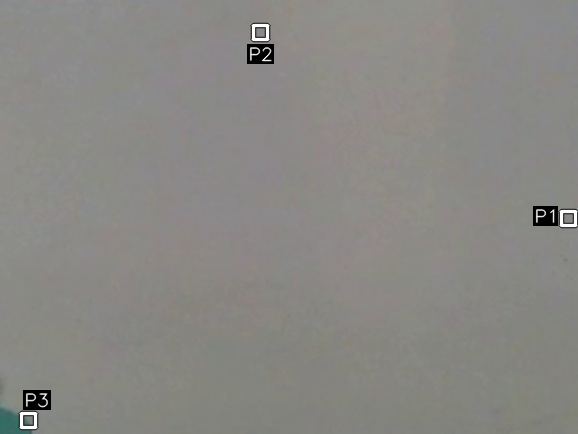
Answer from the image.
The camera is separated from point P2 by 238 mm.
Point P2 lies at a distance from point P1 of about 102 mm.
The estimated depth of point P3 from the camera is 180 mm.
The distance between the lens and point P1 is 190 mm.
